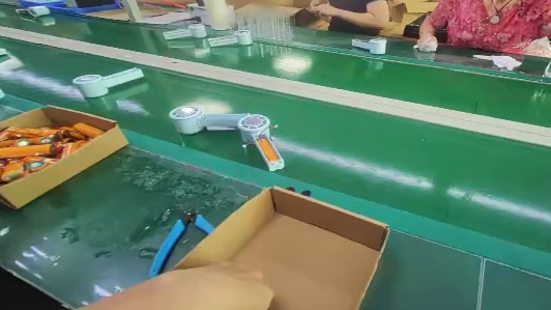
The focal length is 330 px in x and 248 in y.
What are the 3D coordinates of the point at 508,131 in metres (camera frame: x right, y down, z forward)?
(0.496, -0.056, 0.623)

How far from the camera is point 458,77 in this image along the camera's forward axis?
1130mm

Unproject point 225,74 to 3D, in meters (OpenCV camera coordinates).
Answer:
(-0.140, -0.294, 0.906)

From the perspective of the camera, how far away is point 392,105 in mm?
708

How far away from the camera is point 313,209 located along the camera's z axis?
0.468 meters

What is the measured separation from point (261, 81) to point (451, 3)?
0.798m

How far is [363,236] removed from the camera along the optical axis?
0.437 metres

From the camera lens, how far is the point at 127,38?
1646mm

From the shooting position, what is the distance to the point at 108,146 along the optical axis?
0.664 meters

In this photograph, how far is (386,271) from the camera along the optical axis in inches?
17.14

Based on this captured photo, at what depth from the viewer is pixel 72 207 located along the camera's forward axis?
61.7cm

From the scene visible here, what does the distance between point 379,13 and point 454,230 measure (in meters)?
1.155

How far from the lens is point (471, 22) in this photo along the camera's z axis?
927mm

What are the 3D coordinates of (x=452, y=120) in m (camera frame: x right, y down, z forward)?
(0.386, -0.093, 0.659)
